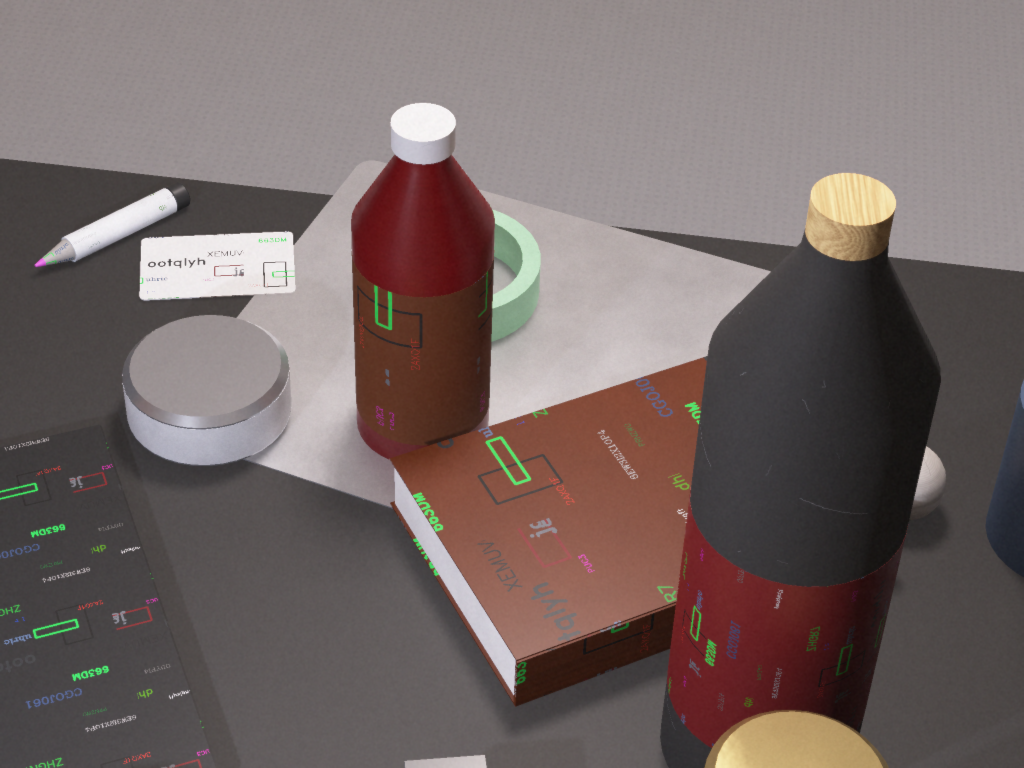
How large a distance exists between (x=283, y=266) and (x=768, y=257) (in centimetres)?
27.7

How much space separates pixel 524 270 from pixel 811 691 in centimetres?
36.6

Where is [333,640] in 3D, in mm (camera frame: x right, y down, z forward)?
(-84, 121, 987)

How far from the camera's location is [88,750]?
92.2 centimetres

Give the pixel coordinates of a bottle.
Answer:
[422, 291]

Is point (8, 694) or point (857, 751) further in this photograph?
point (8, 694)

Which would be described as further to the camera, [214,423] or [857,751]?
[214,423]

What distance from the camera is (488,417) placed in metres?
1.09

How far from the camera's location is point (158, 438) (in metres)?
1.06

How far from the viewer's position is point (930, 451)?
40.96 inches

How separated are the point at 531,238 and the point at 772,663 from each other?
390 mm

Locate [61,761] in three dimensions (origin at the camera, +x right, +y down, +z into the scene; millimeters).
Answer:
(-197, 165, 917)

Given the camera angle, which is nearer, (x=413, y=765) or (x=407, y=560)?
(x=413, y=765)

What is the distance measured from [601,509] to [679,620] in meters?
0.14

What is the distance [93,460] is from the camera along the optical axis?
3.453 feet

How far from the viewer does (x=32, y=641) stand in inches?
38.03

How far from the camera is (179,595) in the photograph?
1.00m

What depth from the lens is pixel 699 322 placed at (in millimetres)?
1160
